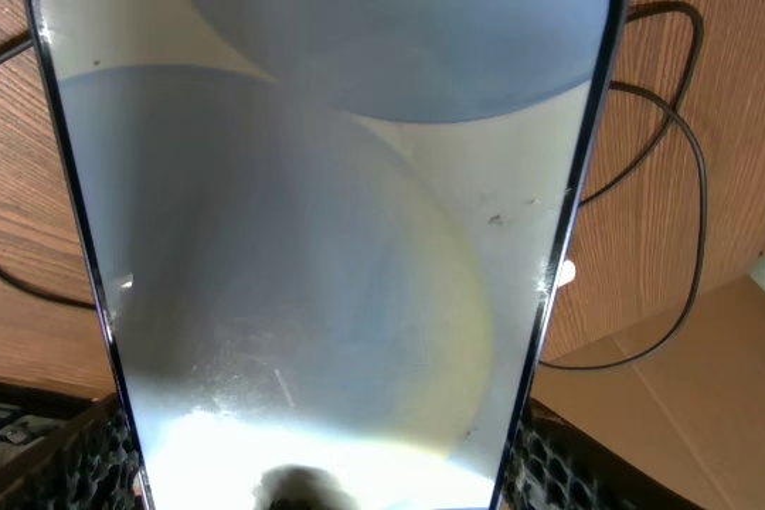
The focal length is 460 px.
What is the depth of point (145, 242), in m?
0.074
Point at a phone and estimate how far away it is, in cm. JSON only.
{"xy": [325, 149], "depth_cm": 6.6}
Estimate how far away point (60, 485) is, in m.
0.067
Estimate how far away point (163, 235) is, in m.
0.073
